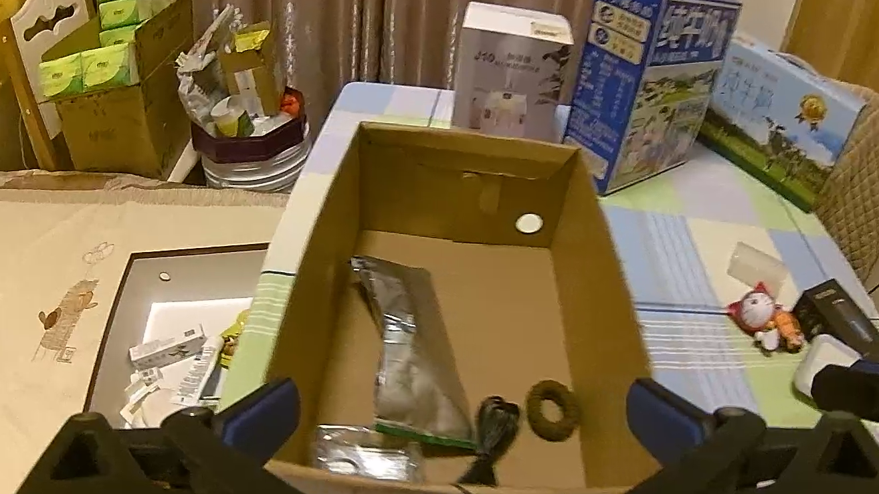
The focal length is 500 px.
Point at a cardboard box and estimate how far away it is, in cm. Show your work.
Location: (514, 53)
Edges: (456, 63), (563, 79)
Size in pixels = √((563 − 456)² + (79 − 63)²) = 108 px
True size ≈ 13.2 cm
Distance from the camera = focal length × true size ÷ size in pixels = 500 × 13.2 ÷ 108 = 61.1 cm
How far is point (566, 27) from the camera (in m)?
0.57
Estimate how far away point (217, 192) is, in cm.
96.7
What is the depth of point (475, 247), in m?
0.52
